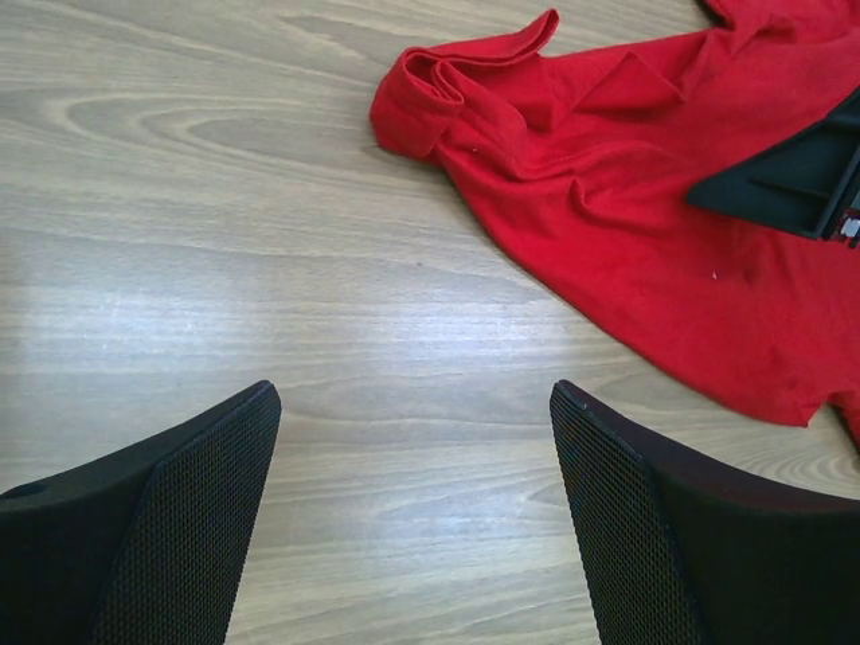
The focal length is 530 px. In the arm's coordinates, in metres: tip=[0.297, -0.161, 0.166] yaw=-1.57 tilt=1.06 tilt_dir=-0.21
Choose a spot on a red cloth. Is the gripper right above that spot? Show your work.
Red cloth: pixel (574, 153)
Spot straight below the gripper: (326, 393)
Error right in the picture: about 0.163 m
Error up in the picture: about 0.164 m
Picture right, in the arm's axes = (cos(yaw), sin(yaw)) = (cos(-1.57), sin(-1.57)) = (0.001, -1.000)
Picture up, in the arm's axes = (-sin(yaw), cos(yaw)) = (1.000, 0.001)
Move = error right * picture right + error up * picture up = 0.163 * (0.001, -1.000) + 0.164 * (1.000, 0.001) = (0.164, -0.163) m
Target = tip + move = (0.297, -0.161) + (0.164, -0.163) = (0.461, -0.324) m
Distance to move = sqrt(0.164^2 + (-0.163)^2) = 0.231 m
Lined up (within 0.02 m)? 0.231 >= 0.02, so no
